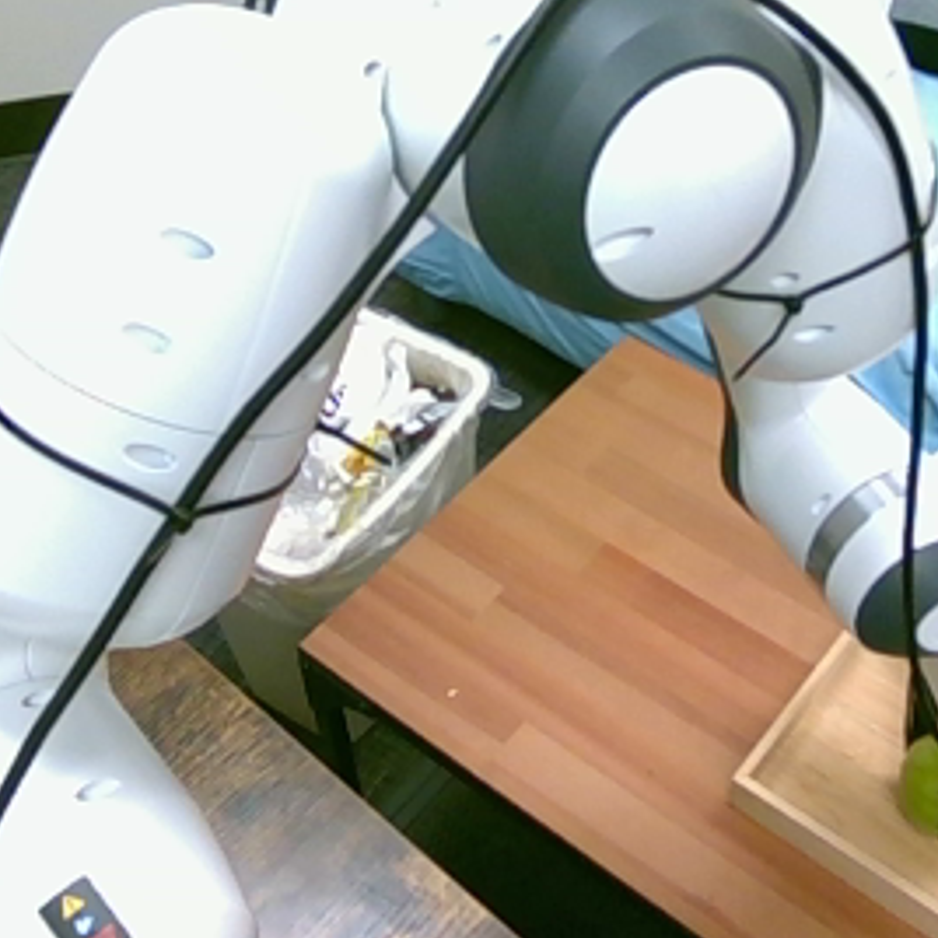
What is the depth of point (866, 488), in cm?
71.5
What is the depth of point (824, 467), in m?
0.735
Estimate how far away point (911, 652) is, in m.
0.711
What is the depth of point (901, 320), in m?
0.541
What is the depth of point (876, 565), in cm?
69.5
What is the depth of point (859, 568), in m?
0.703
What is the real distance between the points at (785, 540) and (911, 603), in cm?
8.7
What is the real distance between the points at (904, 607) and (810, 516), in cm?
7.1
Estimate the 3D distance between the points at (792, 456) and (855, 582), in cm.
8.0
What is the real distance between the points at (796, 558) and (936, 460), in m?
0.093
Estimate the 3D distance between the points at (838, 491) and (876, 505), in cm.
2.4
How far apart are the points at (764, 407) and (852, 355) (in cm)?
18.8
